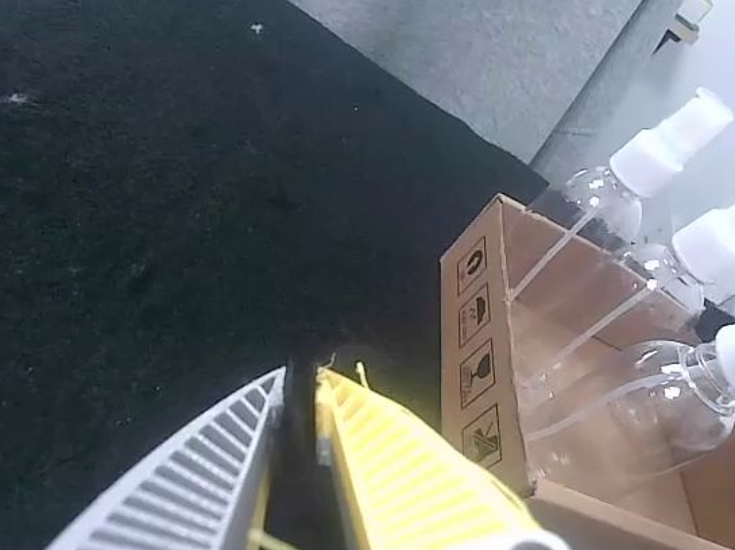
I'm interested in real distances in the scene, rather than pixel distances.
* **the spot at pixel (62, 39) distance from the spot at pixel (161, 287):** 15 cm
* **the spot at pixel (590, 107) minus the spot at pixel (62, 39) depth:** 35 cm
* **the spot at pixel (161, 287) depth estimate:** 24 cm
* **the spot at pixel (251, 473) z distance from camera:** 10 cm
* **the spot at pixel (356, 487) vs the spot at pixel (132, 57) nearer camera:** the spot at pixel (356, 487)
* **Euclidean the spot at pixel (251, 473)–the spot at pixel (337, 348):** 17 cm
